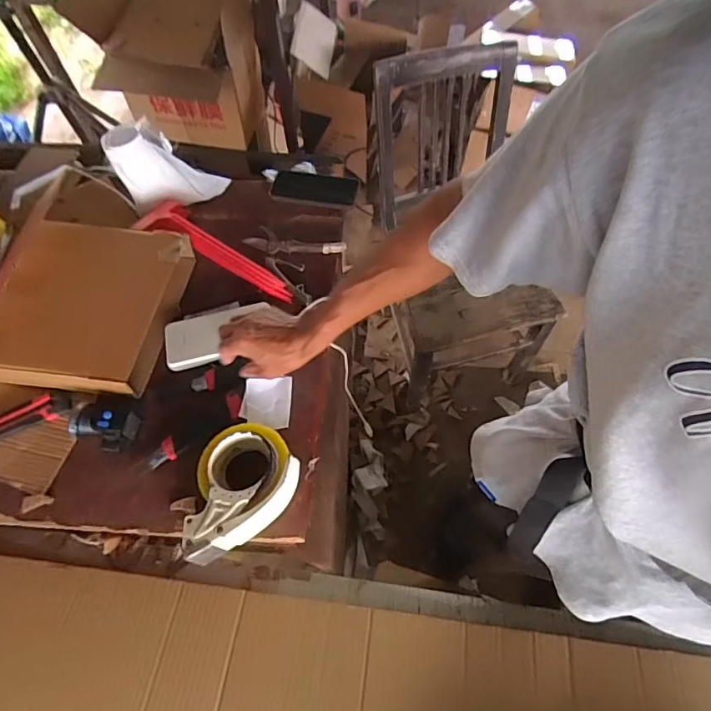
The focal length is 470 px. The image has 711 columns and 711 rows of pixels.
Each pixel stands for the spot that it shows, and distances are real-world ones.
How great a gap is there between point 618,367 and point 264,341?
410 millimetres

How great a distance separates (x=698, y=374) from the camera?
0.751 ft

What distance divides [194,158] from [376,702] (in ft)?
3.63

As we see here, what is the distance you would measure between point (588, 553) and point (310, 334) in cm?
37.8

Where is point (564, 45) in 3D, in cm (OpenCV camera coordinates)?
(83.8, -124.3, 181.8)

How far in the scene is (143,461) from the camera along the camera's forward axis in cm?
66.3

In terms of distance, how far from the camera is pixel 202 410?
2.285 ft

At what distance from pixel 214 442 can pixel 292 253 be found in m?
0.37

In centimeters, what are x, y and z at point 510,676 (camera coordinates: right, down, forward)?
(18.9, 39.0, 58.4)

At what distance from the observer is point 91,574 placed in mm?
639

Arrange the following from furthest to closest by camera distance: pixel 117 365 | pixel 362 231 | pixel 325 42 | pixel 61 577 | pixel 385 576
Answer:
pixel 325 42 → pixel 362 231 → pixel 385 576 → pixel 117 365 → pixel 61 577

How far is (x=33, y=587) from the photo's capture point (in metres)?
0.64

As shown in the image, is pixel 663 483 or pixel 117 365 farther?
pixel 117 365

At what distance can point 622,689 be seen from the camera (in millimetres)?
571

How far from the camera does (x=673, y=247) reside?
0.708 feet

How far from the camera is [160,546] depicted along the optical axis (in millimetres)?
676

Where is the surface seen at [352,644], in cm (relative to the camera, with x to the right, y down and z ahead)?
(-0.3, 36.3, 60.9)

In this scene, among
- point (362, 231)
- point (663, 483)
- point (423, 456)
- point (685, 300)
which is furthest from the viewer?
point (362, 231)

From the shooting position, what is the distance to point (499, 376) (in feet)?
5.11

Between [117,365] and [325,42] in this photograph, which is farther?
[325,42]

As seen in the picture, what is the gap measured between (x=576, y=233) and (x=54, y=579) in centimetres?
73.3

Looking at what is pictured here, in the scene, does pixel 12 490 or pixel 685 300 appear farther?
pixel 12 490

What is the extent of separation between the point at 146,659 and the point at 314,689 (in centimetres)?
20.9
